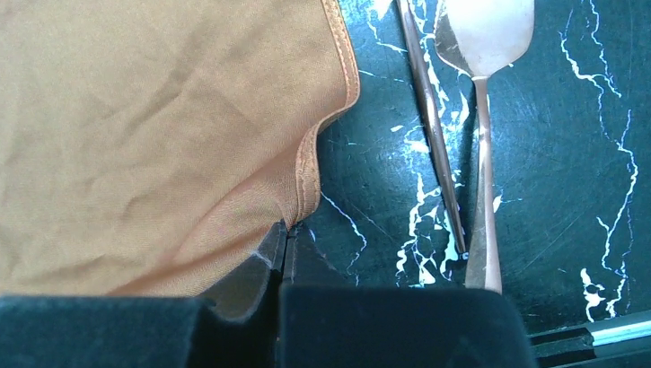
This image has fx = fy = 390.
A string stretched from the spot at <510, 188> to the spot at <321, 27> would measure 5 inches.
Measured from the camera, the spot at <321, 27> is 8 inches away.
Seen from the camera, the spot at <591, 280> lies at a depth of 9 inches.
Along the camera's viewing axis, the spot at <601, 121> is 8 inches out.
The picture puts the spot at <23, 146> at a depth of 9 inches.
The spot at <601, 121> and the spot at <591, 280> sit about 4 inches from each other.
